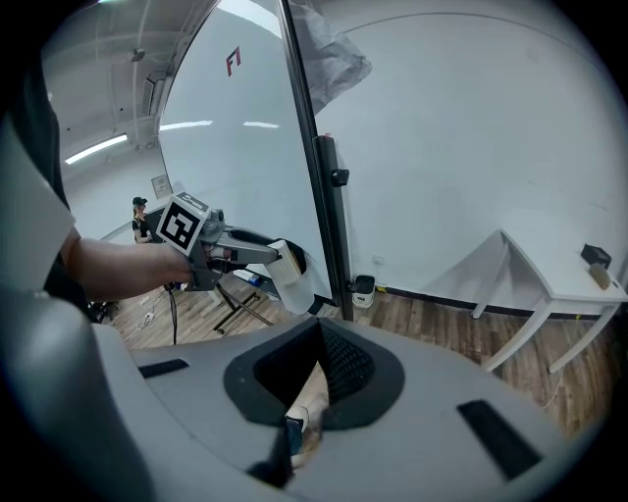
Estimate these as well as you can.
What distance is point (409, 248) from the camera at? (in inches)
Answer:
Point (409, 248) sits about 41.5 inches away.
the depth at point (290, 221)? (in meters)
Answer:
Around 0.282 meters.
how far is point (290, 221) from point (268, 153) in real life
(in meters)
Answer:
My estimate is 0.131 meters.
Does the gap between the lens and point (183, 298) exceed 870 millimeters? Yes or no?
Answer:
Yes
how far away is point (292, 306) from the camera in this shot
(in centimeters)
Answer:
The camera is 31.9 centimeters from point (292, 306).
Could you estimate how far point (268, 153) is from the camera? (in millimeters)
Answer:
229 millimeters, roughly.
